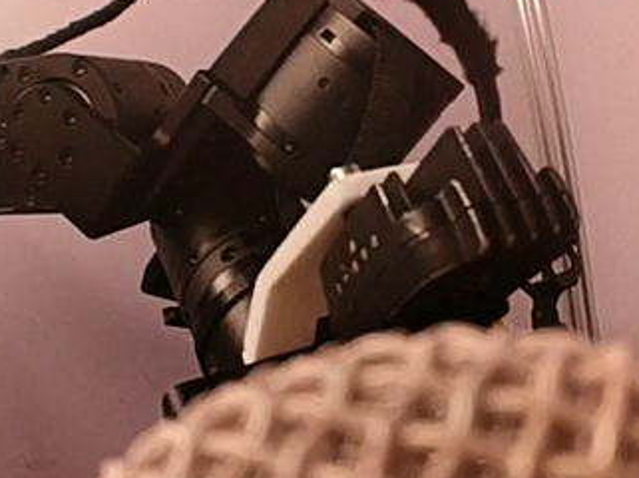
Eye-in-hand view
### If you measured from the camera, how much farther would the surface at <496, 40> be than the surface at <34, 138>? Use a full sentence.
The surface at <496, 40> is more remote from the camera than the surface at <34, 138> by 0.569 metres.

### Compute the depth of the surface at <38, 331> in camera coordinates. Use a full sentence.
The camera depth at the surface at <38, 331> is 0.604 metres.

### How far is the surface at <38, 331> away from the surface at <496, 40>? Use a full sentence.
A string stretched from the surface at <38, 331> to the surface at <496, 40> would measure 0.610 metres.

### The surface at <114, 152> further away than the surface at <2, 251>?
Nope.

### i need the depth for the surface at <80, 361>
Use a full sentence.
The surface at <80, 361> is at a depth of 0.621 metres.

